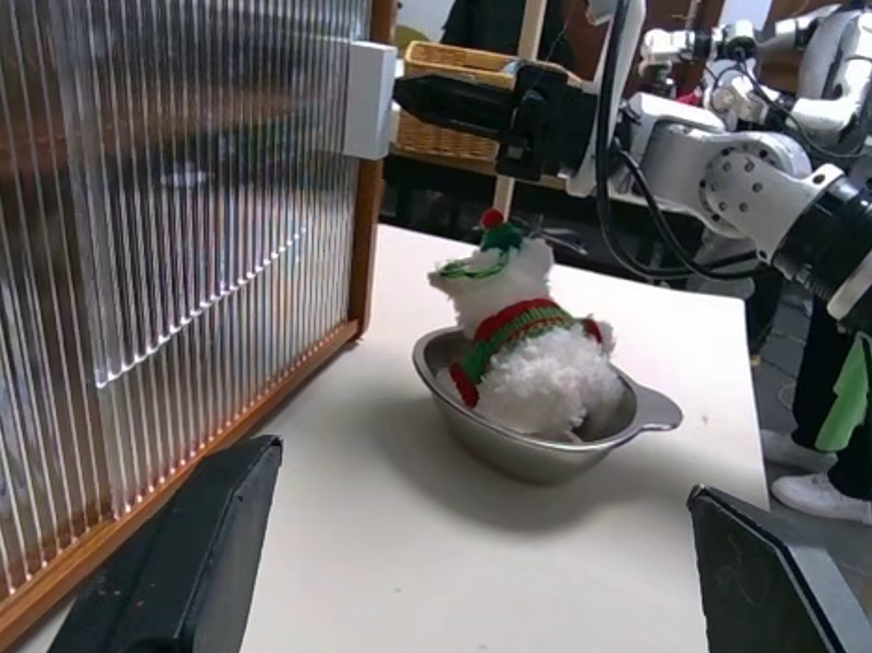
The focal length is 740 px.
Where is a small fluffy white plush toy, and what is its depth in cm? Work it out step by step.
Location: (533, 372)
Edge pixels: (443, 266), (607, 419)
Size in pixels = sqrt((607 - 443)^2 + (419 - 266)^2) = 224 px
True size ≈ 12.9 cm
Distance from the camera = focal length * true size / size in pixels = 740 * 12.9 / 224 = 42.6 cm
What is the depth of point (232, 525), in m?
0.080
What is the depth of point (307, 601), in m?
0.307
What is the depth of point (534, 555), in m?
0.352
